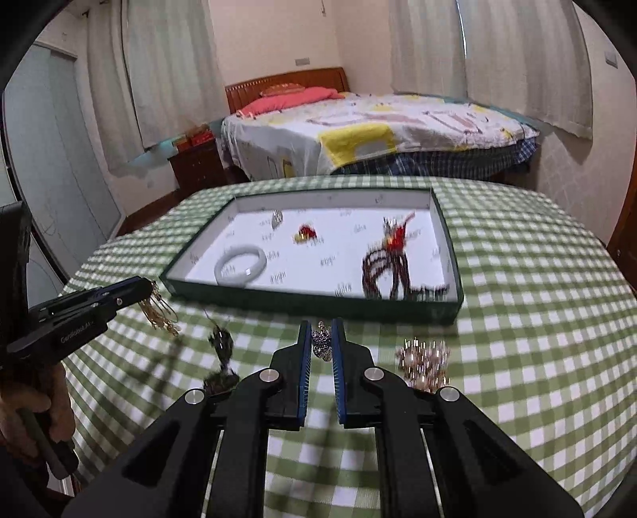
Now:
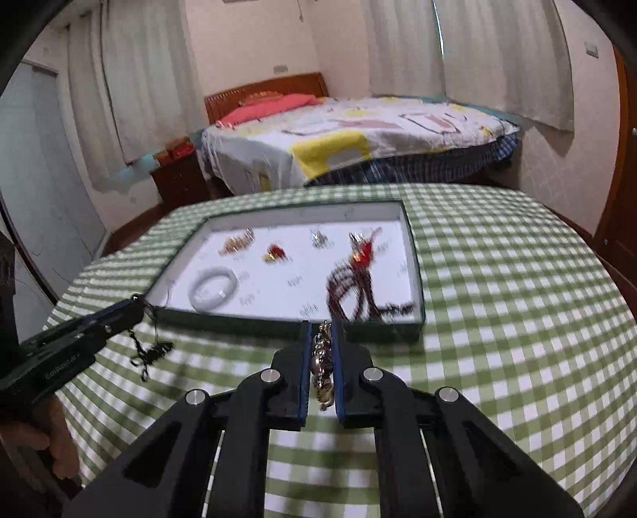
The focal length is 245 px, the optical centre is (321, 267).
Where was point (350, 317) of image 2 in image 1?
[386, 296]
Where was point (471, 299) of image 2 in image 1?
[500, 287]
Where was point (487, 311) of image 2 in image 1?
[515, 300]
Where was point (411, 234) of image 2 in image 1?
[443, 221]
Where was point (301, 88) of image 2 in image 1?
[323, 82]
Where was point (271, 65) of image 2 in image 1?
[293, 57]
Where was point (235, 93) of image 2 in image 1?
[256, 84]
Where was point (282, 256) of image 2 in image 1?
[313, 236]
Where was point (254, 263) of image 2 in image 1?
[284, 242]
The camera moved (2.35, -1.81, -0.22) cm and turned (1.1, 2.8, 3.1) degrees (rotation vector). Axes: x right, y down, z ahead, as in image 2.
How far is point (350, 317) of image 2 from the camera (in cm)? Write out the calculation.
In image 1: (386, 296)
Lens distortion: small
Without the rotation = (386, 296) rotated by (-1.1, -2.8, -3.1) degrees = (375, 297)
Disparity in x = 375 - 350 = 25 px
Pixels from centre = 375 - 321 = 54 px
Depth = (focal length * move right - pixels from centre * move ahead) / disparity = (245 * 2.35 - 54 * (-0.22)) / 25 = (575.75 - (-11.88)) / 25 = 587.63 / 25 = 23.5 cm
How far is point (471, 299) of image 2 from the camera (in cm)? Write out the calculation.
In image 1: (500, 287)
Lens distortion: too large to triangulate
Estimated depth ≈ 21.9 cm
